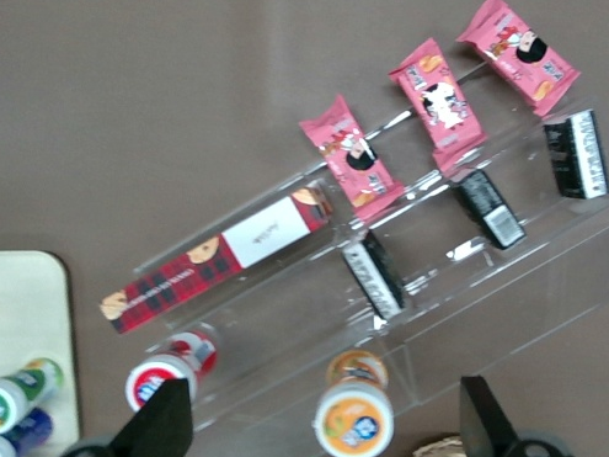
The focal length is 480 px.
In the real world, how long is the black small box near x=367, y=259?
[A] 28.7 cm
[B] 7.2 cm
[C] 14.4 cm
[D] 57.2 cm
B
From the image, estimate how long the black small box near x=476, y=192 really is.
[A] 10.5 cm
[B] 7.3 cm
B
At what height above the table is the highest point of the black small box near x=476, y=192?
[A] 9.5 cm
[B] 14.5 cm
B
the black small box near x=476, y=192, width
3.0 cm
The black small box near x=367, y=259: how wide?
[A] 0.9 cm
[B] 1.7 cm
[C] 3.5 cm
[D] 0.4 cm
C
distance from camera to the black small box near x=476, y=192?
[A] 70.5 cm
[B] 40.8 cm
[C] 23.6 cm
B
